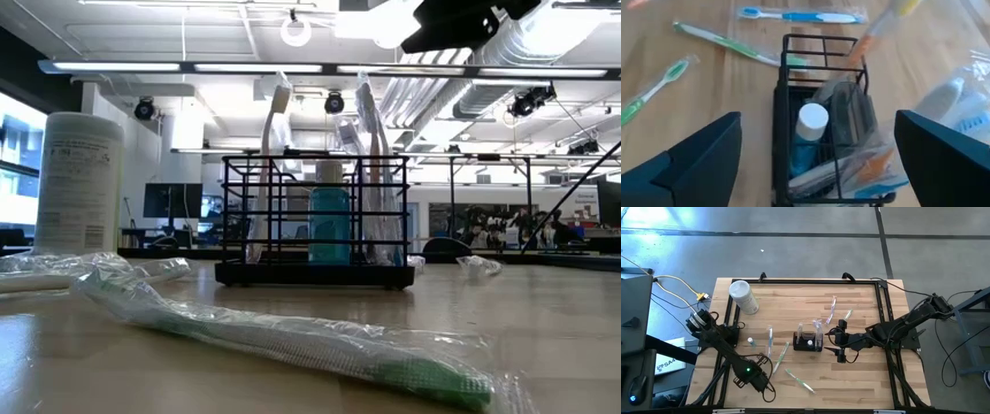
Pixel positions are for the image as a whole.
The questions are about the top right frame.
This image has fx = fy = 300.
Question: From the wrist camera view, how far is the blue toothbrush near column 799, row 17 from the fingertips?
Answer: I estimate 13.7 inches.

